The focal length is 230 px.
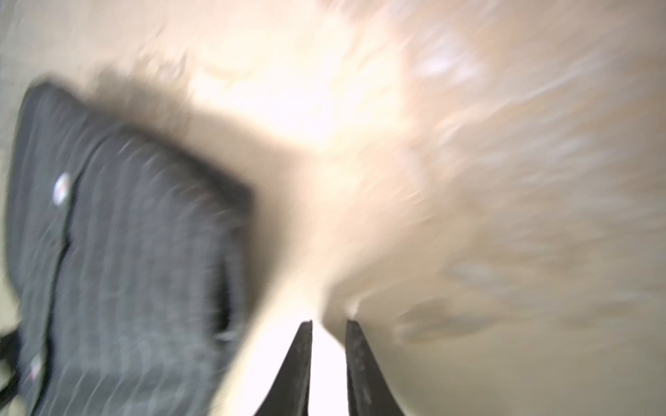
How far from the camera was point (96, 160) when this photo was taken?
4.90 inches

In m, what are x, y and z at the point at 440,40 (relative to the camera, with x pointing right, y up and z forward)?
(0.041, 0.058, 0.087)

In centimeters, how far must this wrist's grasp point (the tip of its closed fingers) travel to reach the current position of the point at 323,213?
4.9

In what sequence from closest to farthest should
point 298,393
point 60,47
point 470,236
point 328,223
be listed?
point 298,393 → point 470,236 → point 328,223 → point 60,47

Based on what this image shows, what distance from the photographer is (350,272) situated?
0.10 metres

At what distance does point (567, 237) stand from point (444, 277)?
37 millimetres

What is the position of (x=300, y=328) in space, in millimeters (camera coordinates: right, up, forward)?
(-11, -43, 88)

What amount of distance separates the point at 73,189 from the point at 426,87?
0.19 m

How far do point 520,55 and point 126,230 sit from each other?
17.7 cm

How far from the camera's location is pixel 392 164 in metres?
0.09

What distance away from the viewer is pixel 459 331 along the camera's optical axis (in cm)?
8.4

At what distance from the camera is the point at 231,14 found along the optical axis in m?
0.13

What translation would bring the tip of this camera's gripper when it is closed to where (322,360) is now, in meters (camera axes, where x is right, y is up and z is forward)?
(-0.002, -0.015, 0.011)

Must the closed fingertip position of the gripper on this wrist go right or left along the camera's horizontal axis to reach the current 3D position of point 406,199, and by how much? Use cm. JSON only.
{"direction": "right", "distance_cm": 3.1}

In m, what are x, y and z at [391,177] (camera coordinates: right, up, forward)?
(0.025, 0.010, 0.094)

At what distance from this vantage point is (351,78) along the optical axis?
0.333 ft

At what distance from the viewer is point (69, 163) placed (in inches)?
5.28

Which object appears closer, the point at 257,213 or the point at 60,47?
the point at 257,213

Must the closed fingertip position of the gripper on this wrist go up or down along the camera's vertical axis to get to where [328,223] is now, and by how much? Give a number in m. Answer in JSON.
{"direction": "up", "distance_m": 0.043}

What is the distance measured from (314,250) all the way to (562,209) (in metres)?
0.09

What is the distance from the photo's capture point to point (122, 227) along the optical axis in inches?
4.54

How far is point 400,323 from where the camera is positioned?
92mm

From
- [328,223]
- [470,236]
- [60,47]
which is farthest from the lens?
[60,47]

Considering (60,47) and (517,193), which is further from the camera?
(60,47)

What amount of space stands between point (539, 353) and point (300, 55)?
143mm

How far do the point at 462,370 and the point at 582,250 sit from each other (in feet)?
0.17
